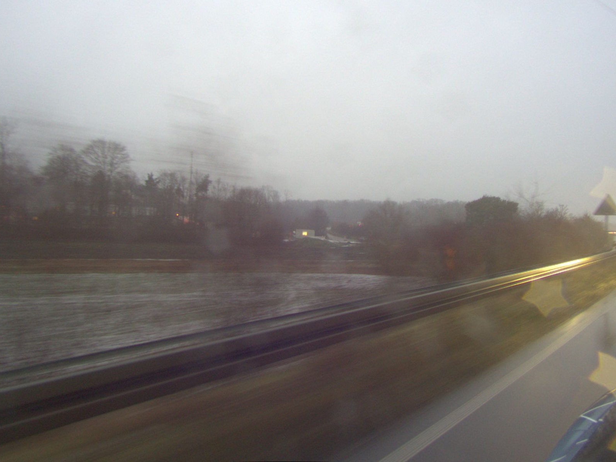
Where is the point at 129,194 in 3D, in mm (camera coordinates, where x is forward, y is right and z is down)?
(5692, -2728, -539)

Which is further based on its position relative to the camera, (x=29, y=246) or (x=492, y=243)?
(x=492, y=243)

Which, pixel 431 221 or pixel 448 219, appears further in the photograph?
pixel 431 221

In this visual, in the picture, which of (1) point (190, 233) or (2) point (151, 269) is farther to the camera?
(1) point (190, 233)

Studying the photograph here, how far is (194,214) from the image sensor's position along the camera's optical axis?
20.2 feet

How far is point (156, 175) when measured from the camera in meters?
5.93

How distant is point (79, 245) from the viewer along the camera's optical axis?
4.72 m

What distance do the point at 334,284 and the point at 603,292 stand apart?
6416mm

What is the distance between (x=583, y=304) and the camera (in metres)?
7.93

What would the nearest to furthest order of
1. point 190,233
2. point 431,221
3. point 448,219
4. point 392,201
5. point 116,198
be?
point 116,198 → point 190,233 → point 448,219 → point 431,221 → point 392,201

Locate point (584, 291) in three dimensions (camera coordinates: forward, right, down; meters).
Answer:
(8.98, 6.18, 1.31)

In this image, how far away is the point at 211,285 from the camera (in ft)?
21.9

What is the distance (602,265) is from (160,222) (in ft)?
52.7

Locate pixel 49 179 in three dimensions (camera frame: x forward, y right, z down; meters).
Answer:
(4.61, -3.24, -0.63)

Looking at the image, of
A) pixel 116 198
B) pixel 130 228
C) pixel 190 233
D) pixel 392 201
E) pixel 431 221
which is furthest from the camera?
pixel 392 201

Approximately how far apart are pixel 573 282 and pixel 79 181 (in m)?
11.9

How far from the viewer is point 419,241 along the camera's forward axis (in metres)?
11.8

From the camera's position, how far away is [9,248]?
3834mm

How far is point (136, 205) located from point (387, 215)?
49788 millimetres

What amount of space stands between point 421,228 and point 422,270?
6.16ft

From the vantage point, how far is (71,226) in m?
4.86

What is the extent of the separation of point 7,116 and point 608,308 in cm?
1004

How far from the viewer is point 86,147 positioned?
576 cm
